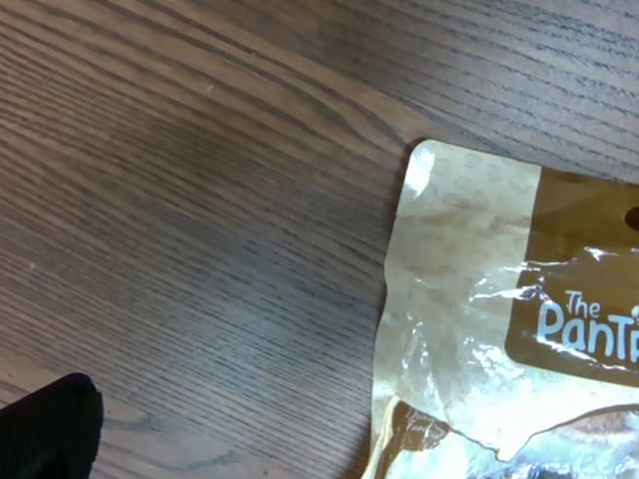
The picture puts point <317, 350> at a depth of 8.2 inches.
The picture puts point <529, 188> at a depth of 7.0 inches.
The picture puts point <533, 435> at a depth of 7.4 inches.
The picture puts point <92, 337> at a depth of 8.8 inches.
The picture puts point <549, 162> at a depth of 6.9 inches.
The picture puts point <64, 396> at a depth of 3.5 inches.
